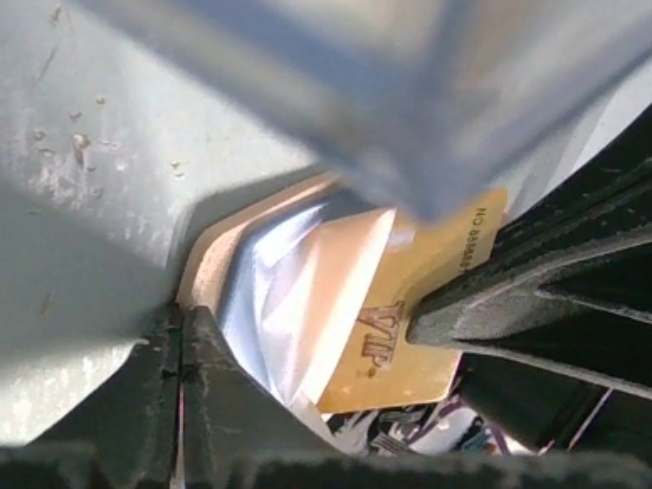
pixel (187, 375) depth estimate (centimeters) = 10.4
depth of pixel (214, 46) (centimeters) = 11.3
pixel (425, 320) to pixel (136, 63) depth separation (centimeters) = 10.6
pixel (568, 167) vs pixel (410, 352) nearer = pixel (410, 352)
